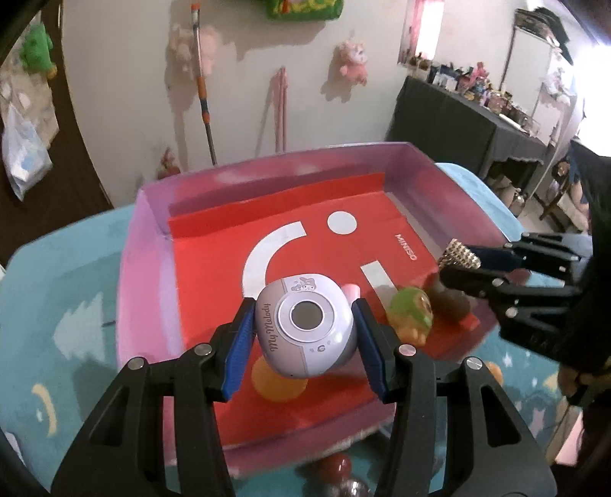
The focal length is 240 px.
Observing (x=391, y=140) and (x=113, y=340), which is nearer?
(x=113, y=340)

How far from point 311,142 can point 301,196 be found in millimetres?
1150

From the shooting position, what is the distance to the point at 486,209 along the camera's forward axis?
30.2 cm

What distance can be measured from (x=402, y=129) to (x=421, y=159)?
4.167ft

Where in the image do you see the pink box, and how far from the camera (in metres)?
[149, 237], 0.178 metres

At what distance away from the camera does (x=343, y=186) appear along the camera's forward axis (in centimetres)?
26.1

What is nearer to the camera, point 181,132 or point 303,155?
point 303,155

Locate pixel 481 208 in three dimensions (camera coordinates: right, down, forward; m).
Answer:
(0.181, -0.036, 0.188)

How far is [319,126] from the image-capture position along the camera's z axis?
1.206m

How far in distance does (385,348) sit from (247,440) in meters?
0.122

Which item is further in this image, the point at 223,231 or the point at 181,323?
the point at 223,231

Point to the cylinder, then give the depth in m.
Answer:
[458, 258], 0.139 m

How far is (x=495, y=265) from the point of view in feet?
0.435

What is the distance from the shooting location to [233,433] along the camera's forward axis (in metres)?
0.117

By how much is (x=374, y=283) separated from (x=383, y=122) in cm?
143.1

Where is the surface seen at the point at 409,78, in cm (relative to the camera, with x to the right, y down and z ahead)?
(62.9, -97.7, 103.8)

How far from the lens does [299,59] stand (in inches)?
34.25

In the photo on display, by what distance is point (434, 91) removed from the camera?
0.920 m

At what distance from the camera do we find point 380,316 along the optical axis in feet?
0.613
